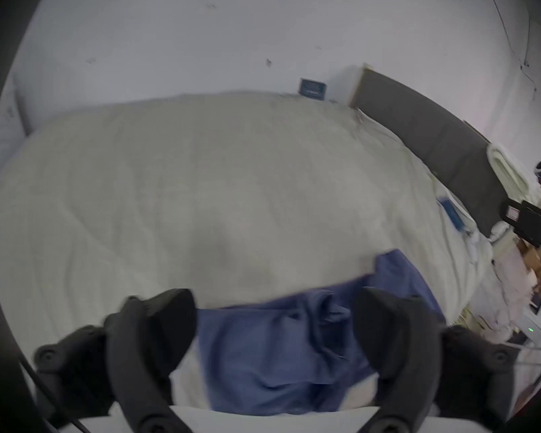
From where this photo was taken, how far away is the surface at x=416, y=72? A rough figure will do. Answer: roughly 94 cm
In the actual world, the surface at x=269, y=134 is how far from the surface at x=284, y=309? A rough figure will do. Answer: roughly 50 cm
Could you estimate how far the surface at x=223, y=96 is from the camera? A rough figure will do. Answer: roughly 75 cm
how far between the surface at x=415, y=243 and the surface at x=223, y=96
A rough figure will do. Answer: roughly 93 cm
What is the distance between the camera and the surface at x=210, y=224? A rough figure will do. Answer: roughly 33 cm
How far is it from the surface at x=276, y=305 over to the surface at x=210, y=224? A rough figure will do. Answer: roughly 18 cm
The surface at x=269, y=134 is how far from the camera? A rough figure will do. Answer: roughly 56 cm
